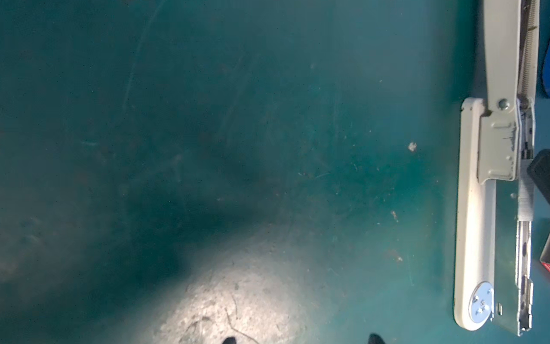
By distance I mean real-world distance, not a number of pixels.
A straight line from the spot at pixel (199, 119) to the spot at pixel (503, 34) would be 17cm long.
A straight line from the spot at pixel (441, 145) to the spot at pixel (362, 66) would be 7cm long.
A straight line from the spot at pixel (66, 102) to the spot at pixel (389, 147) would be 14cm long.
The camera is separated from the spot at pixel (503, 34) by 15cm.
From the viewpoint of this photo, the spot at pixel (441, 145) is 17cm away.
